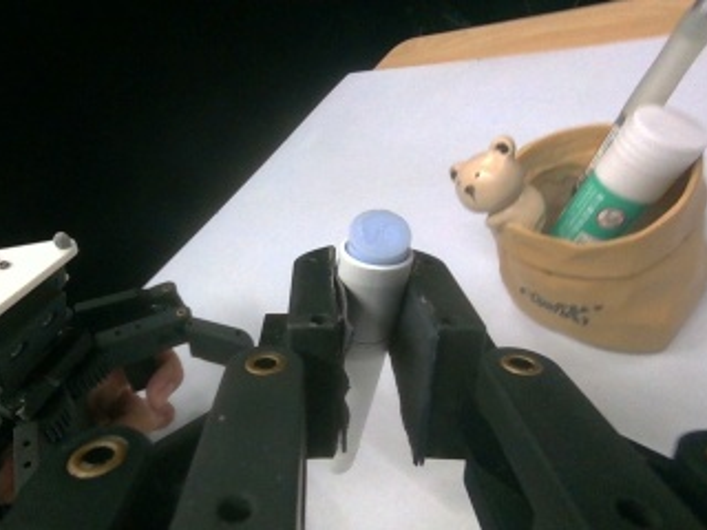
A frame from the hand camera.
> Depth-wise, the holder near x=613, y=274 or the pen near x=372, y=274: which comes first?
the pen
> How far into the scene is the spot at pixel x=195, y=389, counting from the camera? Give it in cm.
35.4 cm
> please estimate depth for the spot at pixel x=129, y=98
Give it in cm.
95.1 cm
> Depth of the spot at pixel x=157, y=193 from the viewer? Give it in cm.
102.3 cm
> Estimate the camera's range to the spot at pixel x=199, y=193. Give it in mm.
1077 mm
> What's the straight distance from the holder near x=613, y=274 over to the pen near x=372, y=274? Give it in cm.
13.1 cm
